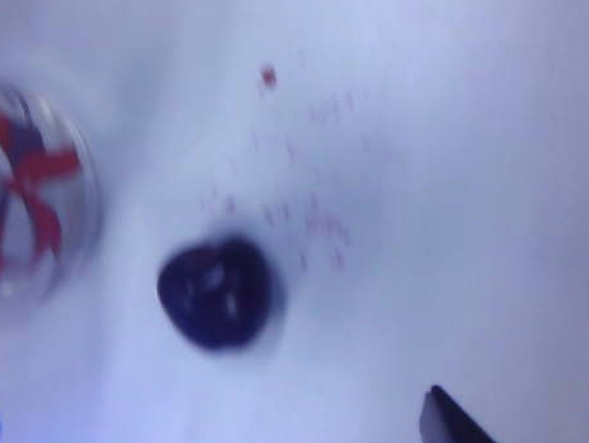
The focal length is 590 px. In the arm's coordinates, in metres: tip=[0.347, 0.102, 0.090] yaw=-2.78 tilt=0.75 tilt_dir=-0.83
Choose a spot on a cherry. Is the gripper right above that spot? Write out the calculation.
Cherry: at (218, 291)
Where the gripper would land: (314, 332)
Gap right in the image ≈ -0.018 m
Gap up in the image ≈ 0.011 m
Image right, in the arm's axes = (cos(yaw), sin(yaw)) = (cos(-2.78), sin(-2.78)) = (-0.935, -0.354)
Image up, in the arm's axes = (-sin(yaw), cos(yaw)) = (0.354, -0.935)
Move = gap right × image right + gap up × image up = -0.018 × (-0.935, -0.354) + 0.011 × (0.354, -0.935) = (0.021, -0.004) m
Goal = tip + move = (0.347, 0.102) + (0.021, -0.004) = (0.368, 0.098) m
Distance to move = √(0.021² + (-0.004)²) = 0.021 m
Lined up (within 0.02 m)? 0.021 ≥ 0.02, so no
